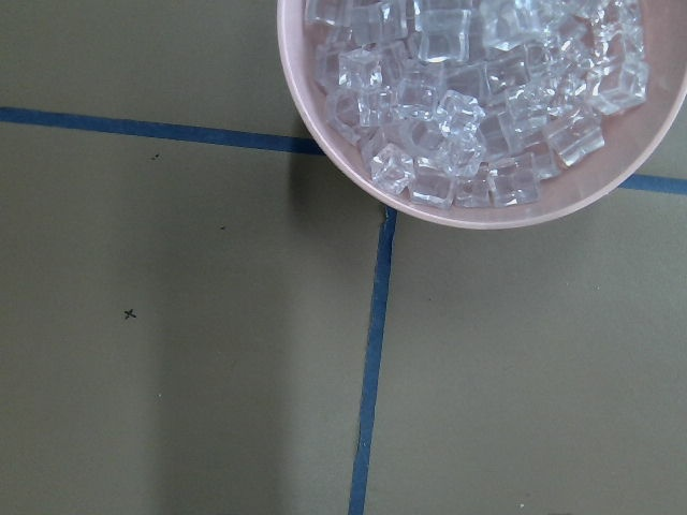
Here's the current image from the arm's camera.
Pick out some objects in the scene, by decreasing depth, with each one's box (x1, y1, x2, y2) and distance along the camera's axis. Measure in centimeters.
1. clear plastic cube: [454, 165, 492, 208], 27.8 cm
2. clear plastic cube: [325, 88, 365, 145], 27.7 cm
3. clear plastic cube: [409, 157, 457, 209], 27.6 cm
4. clear plastic cube: [487, 154, 541, 207], 27.5 cm
5. clear plastic cube: [315, 43, 347, 92], 27.5 cm
6. clear plastic cube: [359, 88, 396, 127], 27.4 cm
7. clear plastic cube: [369, 143, 414, 195], 27.4 cm
8. clear plastic cube: [339, 48, 382, 90], 27.3 cm
9. clear plastic cube: [398, 119, 449, 160], 27.3 cm
10. clear plastic cube: [478, 113, 509, 161], 27.3 cm
11. clear plastic cube: [543, 106, 605, 166], 27.1 cm
12. clear plastic cube: [435, 90, 485, 138], 27.0 cm
13. clear plastic cube: [397, 61, 445, 120], 27.0 cm
14. clear plastic cube: [485, 46, 530, 104], 26.8 cm
15. clear plastic cube: [587, 61, 649, 116], 26.5 cm
16. clear plastic cube: [480, 0, 541, 52], 26.3 cm
17. pink bowl: [278, 0, 687, 229], 25.2 cm

